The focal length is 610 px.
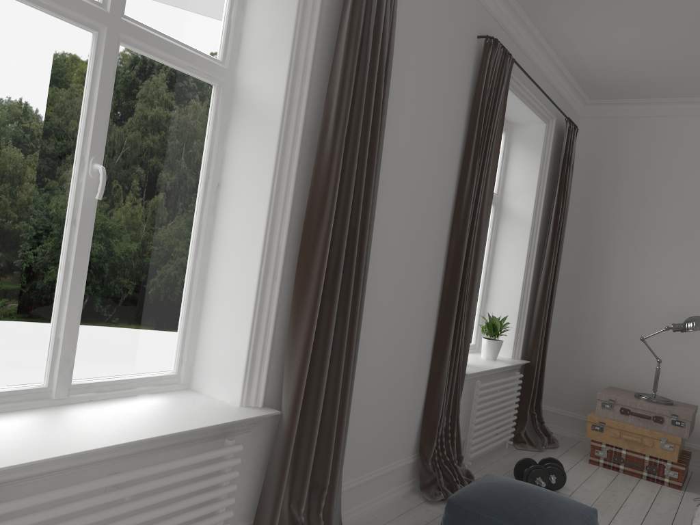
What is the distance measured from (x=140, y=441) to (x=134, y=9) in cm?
144

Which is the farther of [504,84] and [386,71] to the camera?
[504,84]

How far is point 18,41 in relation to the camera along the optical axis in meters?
1.80

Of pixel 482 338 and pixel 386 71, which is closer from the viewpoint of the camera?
pixel 386 71

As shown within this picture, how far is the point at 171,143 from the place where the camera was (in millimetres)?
2300

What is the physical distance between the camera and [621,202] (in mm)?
5346

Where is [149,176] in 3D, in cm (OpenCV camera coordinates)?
(-74, -32, 223)

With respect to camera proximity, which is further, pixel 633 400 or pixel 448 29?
pixel 633 400

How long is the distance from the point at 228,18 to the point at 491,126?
72.5 inches

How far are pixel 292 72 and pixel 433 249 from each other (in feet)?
4.85

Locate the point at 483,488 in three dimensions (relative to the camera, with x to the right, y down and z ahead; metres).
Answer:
(0.58, 0.98, 2.62)

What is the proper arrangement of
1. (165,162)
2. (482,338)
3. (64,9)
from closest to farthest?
1. (64,9)
2. (165,162)
3. (482,338)

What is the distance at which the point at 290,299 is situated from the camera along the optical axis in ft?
7.99

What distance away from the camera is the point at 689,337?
4.98 meters

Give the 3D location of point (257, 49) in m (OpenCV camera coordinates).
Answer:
(-0.37, -0.84, 2.41)

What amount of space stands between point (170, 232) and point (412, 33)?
5.06ft

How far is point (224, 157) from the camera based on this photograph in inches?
97.0

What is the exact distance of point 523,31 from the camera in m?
4.09

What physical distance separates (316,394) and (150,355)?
66cm

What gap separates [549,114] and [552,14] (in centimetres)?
112

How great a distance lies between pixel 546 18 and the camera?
12.9ft

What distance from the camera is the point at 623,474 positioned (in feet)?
14.8

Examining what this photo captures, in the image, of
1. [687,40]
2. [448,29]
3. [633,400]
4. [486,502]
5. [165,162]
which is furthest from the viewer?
[633,400]
